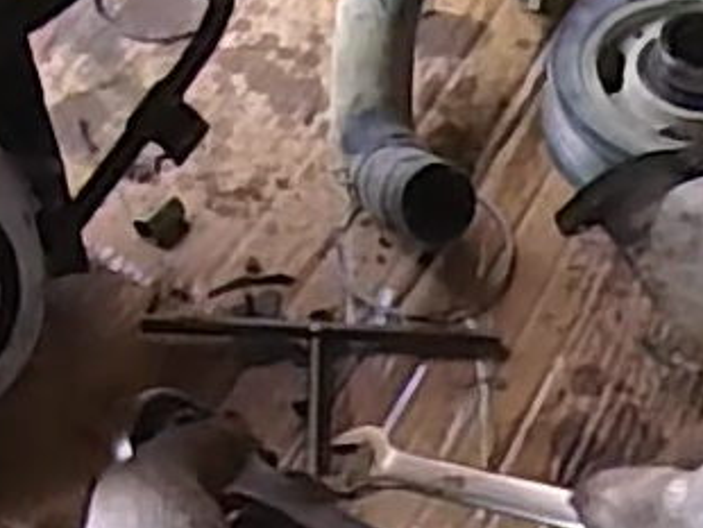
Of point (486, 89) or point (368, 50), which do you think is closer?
point (368, 50)

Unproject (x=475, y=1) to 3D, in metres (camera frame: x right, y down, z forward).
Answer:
(0.072, -0.153, 0.822)

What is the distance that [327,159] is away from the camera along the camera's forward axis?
0.756 metres

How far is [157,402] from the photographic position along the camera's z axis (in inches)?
18.97

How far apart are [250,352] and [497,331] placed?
0.122 metres

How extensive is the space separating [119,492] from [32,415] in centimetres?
25.4

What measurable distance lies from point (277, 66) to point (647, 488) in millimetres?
438

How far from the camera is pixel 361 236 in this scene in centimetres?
72.6

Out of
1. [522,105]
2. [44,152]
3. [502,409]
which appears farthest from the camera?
[522,105]

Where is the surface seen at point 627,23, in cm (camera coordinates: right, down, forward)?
(14.8, -12.9, 75.9)

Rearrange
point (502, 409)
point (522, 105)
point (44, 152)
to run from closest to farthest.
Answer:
point (44, 152)
point (502, 409)
point (522, 105)

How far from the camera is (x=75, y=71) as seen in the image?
0.783 m

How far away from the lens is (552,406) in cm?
67.5

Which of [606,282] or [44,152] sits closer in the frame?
[44,152]

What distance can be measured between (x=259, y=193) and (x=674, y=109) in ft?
0.723

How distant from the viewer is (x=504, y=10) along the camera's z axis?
81.8 cm

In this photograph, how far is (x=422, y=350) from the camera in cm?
69.0

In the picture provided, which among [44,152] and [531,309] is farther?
[531,309]

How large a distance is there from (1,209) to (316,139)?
33.4cm

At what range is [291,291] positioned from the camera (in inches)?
27.88

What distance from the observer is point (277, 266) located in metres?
0.713

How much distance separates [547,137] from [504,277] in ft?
0.314

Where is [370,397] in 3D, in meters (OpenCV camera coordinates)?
(0.009, 0.064, 0.671)
